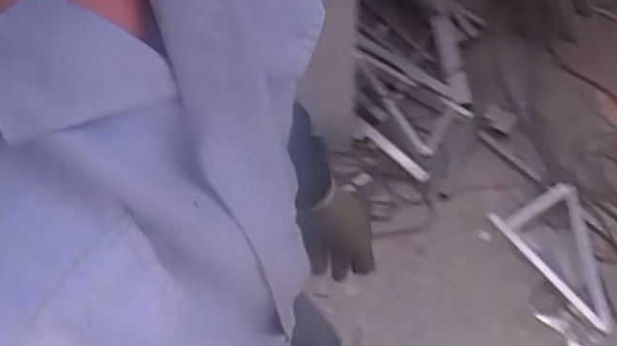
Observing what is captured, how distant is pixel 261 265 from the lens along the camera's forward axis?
1.132 feet

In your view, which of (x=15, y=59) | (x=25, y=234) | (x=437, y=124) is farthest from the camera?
(x=437, y=124)

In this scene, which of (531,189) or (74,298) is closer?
(74,298)

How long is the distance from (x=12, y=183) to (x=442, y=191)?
1.80m

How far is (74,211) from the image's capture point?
0.23 metres

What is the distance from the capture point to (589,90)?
230.6cm

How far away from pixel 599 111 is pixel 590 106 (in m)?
0.03

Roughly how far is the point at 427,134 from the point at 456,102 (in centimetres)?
20.5

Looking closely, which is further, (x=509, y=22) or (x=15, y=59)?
(x=509, y=22)

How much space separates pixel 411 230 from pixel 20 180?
1701 mm

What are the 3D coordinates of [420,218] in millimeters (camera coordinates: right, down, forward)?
(311, 127, 1884)

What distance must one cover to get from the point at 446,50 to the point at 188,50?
2.13 meters

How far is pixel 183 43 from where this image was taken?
248 mm

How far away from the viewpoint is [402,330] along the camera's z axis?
1.68m

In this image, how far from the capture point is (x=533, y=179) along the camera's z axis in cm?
195.0

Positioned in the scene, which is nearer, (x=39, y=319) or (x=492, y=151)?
(x=39, y=319)

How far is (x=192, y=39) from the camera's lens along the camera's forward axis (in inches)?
9.75

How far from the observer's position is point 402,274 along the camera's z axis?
177.1 cm

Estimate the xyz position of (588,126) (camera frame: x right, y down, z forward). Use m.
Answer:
(0.916, -0.153, 2.211)

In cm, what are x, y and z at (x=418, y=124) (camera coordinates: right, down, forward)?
(33.4, -14.7, 206.7)

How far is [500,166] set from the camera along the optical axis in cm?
201.3

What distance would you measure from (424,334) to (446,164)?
0.56m

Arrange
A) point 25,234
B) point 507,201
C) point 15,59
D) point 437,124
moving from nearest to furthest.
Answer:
point 15,59 < point 25,234 < point 507,201 < point 437,124
